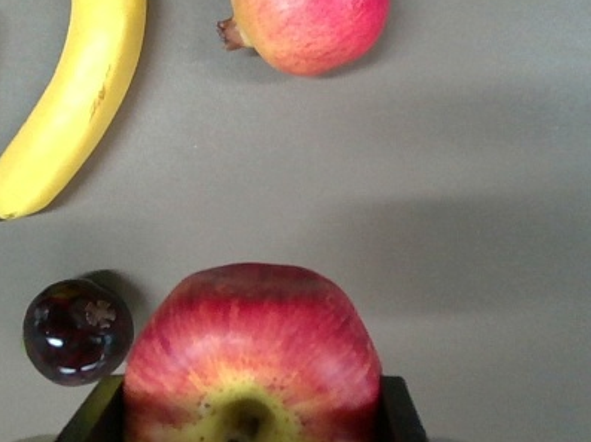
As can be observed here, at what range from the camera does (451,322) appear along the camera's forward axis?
358 millimetres

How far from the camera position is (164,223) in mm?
353

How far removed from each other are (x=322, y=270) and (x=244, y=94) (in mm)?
115

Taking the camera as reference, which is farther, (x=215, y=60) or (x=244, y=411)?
(x=215, y=60)

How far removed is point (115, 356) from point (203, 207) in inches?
3.91

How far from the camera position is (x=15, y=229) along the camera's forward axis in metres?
0.36

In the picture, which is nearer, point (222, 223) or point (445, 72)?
point (445, 72)

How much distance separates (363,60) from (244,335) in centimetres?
23.2

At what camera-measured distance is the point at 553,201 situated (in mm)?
340

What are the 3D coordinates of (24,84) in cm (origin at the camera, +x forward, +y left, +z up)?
(33.9, 16.2, 8.2)

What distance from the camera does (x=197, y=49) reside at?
33.1 cm

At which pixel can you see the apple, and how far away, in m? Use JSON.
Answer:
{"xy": [250, 423], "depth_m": 0.137}

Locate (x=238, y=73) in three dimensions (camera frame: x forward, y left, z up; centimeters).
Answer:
(33.3, 3.3, 8.6)

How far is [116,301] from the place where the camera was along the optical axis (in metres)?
0.34

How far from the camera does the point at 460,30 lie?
32.2 centimetres

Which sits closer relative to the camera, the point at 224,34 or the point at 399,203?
the point at 224,34

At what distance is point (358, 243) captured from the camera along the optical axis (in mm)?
350

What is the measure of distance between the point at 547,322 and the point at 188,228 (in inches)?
8.92
